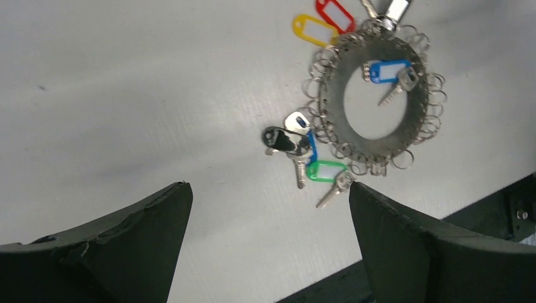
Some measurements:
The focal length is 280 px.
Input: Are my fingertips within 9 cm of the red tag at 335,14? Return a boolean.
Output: False
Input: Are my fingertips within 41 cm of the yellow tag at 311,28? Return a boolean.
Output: True
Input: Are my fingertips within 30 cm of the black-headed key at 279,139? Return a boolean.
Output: True
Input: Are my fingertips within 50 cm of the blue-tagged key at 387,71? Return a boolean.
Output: True
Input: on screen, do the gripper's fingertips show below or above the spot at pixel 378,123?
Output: Below
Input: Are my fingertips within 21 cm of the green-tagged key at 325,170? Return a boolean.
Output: True
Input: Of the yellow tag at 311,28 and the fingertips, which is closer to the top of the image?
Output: The yellow tag at 311,28
